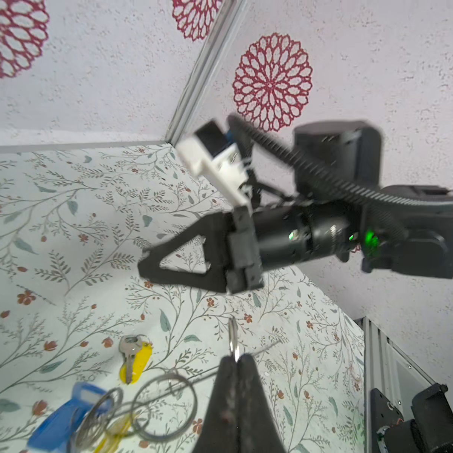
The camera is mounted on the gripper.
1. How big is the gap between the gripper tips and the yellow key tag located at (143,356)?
approx. 26.3 centimetres
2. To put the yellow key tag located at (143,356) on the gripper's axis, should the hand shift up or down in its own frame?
down
